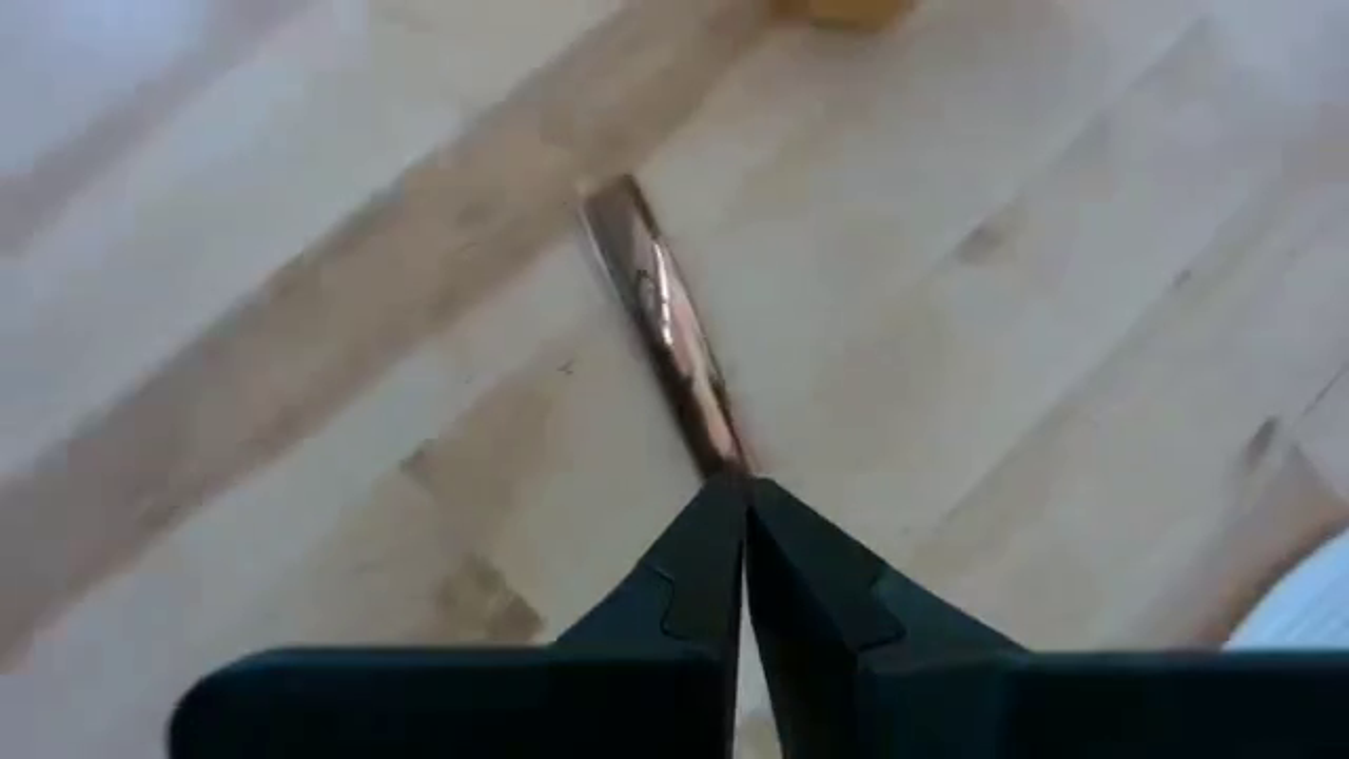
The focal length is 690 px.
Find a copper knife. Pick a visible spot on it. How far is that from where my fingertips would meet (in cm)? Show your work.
Where the fingertips would meet: at (743, 505), depth: about 11.0 cm
Copper knife: at (673, 346), depth: about 15.4 cm
Forward = object depth - fingertip depth = 15.4 - 11.0 = 4.4 cm
Right of the fingertips: about -1.2 cm
Down from the fingertips: about -2.8 cm
Straight-line distance = sqrt(forward^2 + right^2 + down^2) = sqrt(4.4^2 + (-1.2)^2 + (-2.8)^2) = 5.4 cm
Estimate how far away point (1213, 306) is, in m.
0.18
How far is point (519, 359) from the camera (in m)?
0.15
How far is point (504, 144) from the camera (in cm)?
15.0
